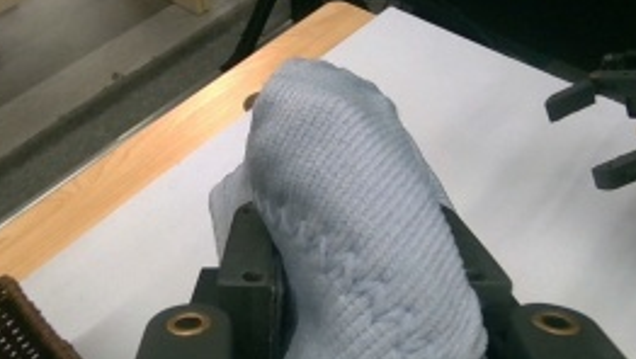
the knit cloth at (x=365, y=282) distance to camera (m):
0.074
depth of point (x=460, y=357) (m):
0.070
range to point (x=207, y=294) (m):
0.082
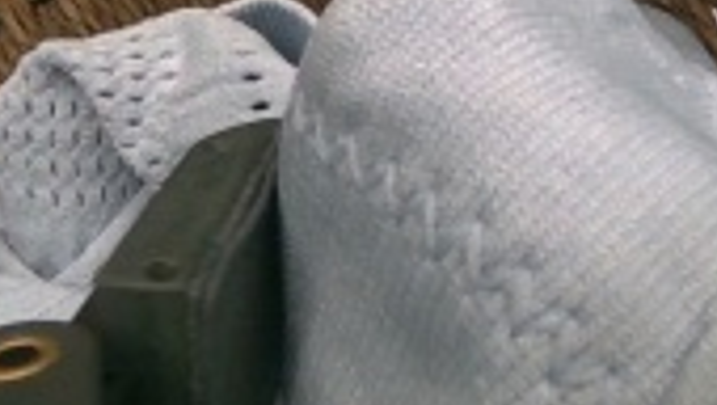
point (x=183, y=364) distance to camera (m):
0.070
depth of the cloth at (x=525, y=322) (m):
0.068
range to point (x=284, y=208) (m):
0.085
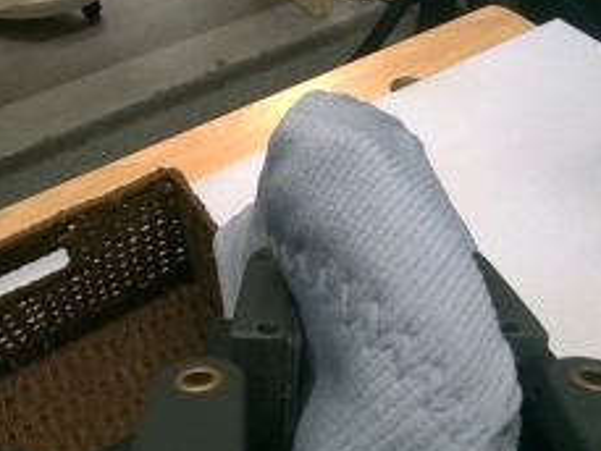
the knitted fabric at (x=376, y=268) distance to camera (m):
0.075
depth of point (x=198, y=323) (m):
0.459
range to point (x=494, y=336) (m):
0.074
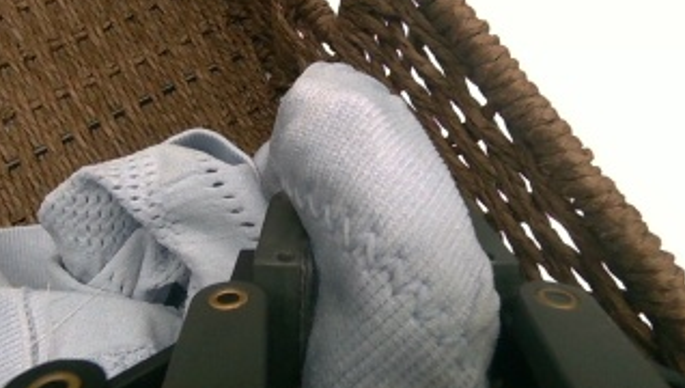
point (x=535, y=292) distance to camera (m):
0.075
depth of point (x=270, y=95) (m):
0.223
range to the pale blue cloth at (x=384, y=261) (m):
0.072
